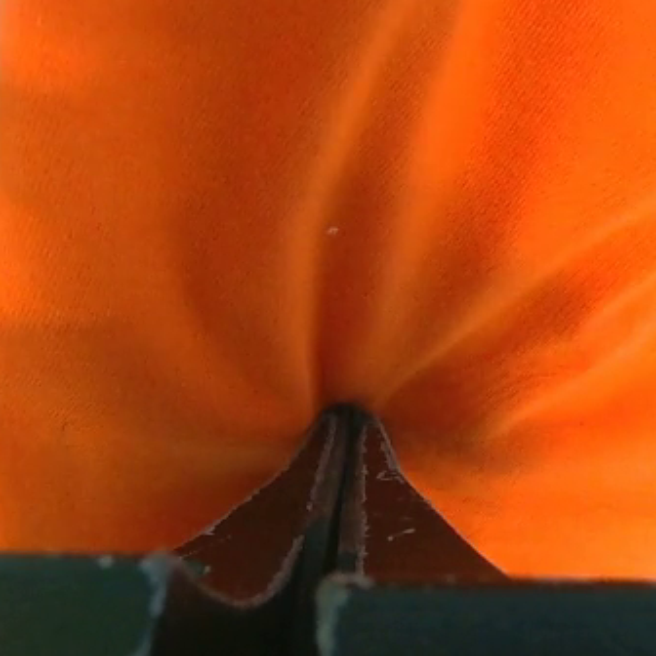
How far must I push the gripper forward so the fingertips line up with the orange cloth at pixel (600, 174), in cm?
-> 2.3 cm
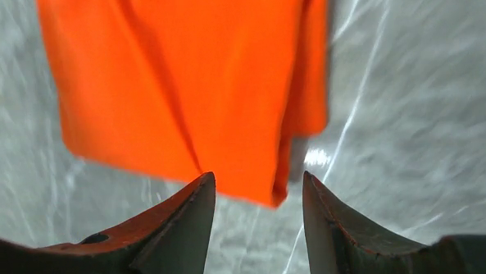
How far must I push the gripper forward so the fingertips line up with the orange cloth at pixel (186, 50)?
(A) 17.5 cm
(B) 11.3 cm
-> B
